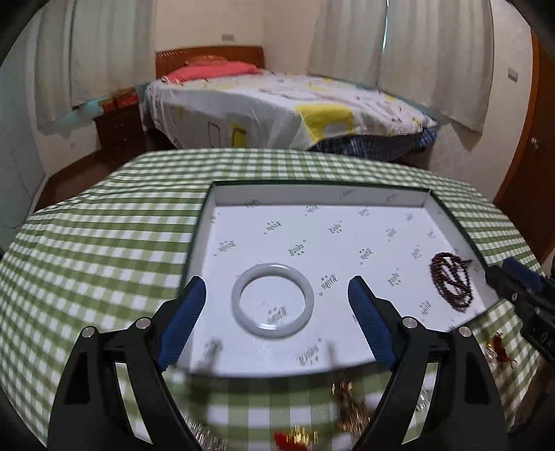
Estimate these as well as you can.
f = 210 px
Now determine: point (97, 203) or point (348, 57), which is farther from the camera? Answer in a sentence. In this photo, of point (97, 203) and point (348, 57), the more distant one is point (348, 57).
Tell me the depth offset from point (438, 253) to point (387, 196). Report lengths in m. Answer in a sentence. Along the viewing axis, point (387, 196) lies beyond point (438, 253) by 0.06 meters.
From the camera's viewpoint, is point (122, 264) closer in than point (168, 226)? yes
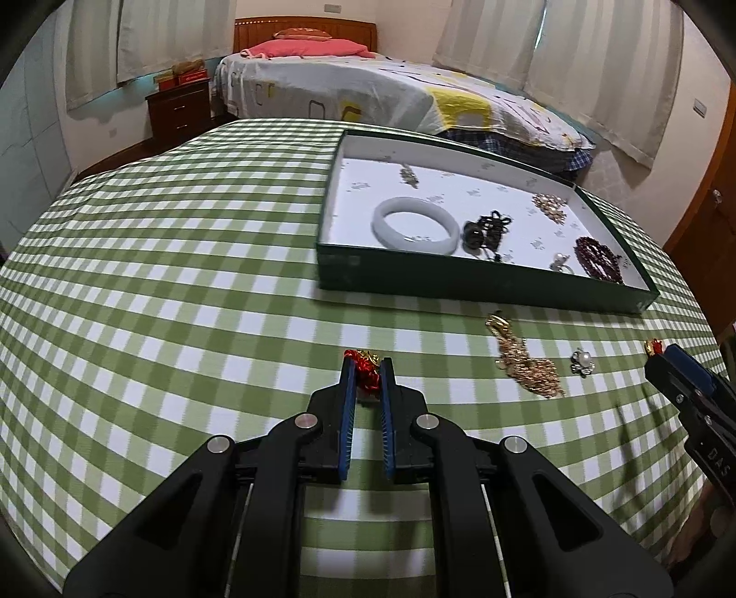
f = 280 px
Now determine: point (494, 382) or point (175, 136), which is farther from the camera? Answer in a sentence. In this photo, of point (494, 382) and point (175, 136), the more distant one is point (175, 136).
Tell me the depth offset from point (338, 519) to point (350, 204). Report lengths in m. Answer in a sentence. Along the viewing axis, point (350, 204) lies beyond point (338, 519) by 0.14 meters.
From the camera's viewpoint, is point (189, 125) closer in than point (381, 516)? no
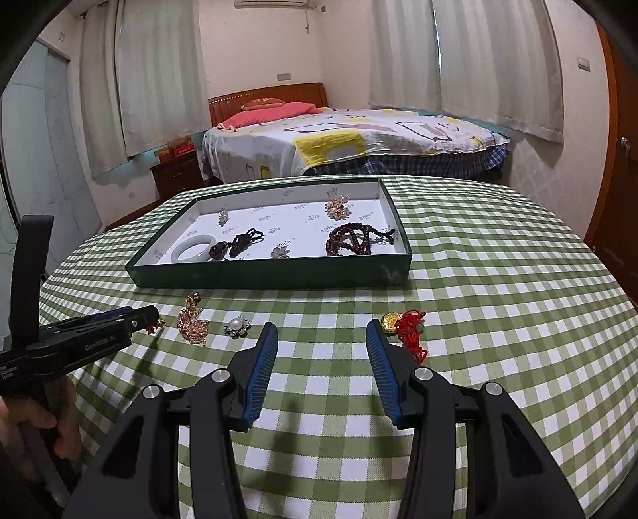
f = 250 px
Now determine: point (273, 262) or point (384, 153), which is farther from the camera? Answer in a sentence. In this photo, of point (273, 262) and point (384, 153), the more distant one is point (384, 153).
Tell me the depth offset from point (493, 114) to point (145, 153). Report lengths in m. Answer in a sentence. Along the viewing axis, point (145, 153) lies beyond point (493, 114) by 0.75 meters.
From the camera's viewpoint, is point (347, 286) closer in than point (144, 153)? yes
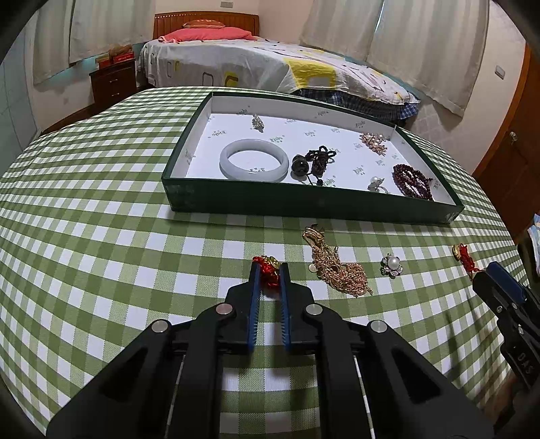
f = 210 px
Now determine: point (277, 275) or point (152, 123), which is farther from the camera? Answer in a sentence. In this photo, of point (277, 275) and point (152, 123), the more distant one is point (152, 123).
From the camera's viewpoint, is point (163, 117) closer in than point (329, 46)? yes
